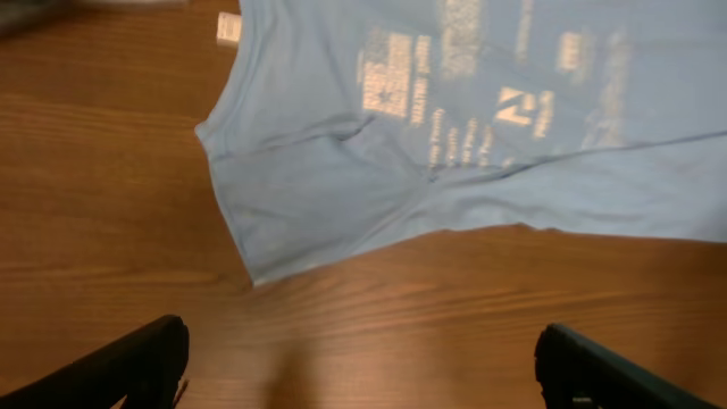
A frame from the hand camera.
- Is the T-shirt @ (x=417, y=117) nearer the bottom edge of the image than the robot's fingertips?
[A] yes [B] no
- B
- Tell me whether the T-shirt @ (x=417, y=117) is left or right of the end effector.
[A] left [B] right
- B
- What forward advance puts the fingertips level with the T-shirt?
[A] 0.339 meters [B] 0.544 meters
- A
